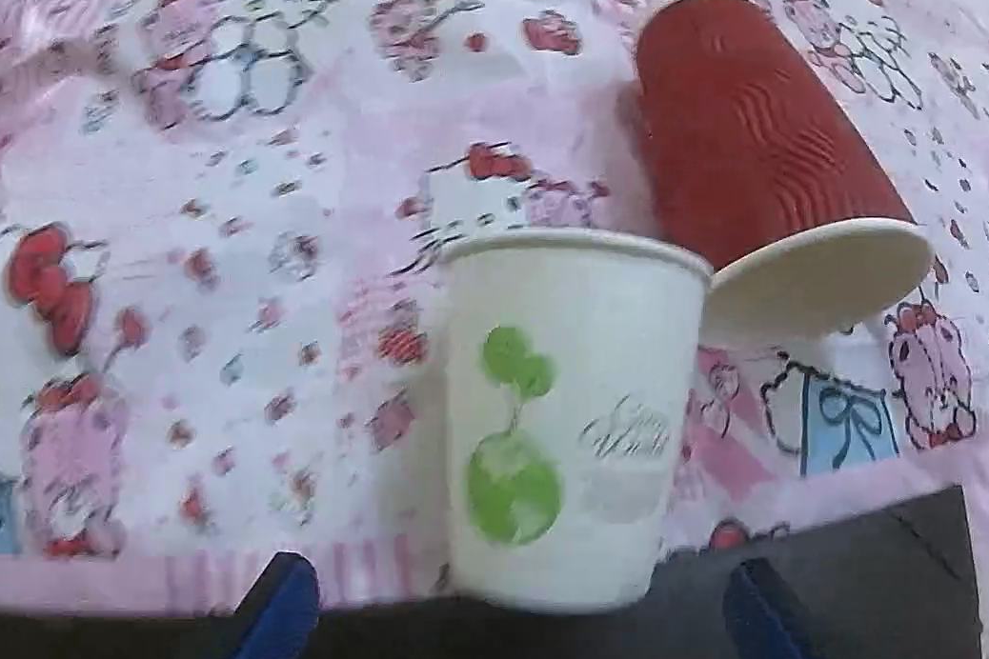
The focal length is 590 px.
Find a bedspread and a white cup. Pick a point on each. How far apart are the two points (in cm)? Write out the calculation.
Bedspread: at (99, 311), depth ~ 16.4 cm
White cup: at (571, 329), depth ~ 12.1 cm
Gap across the image ~ 15.7 cm
Depth gap = 16.4 - 12.1 = 4.3 cm
Total distance = sqrt(gap across the image**2 + depth gap**2) = sqrt(15.7**2 + 4.3**2) = 16.3 cm
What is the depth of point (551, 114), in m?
0.211
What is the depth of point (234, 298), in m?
0.180
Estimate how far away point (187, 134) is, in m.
0.196
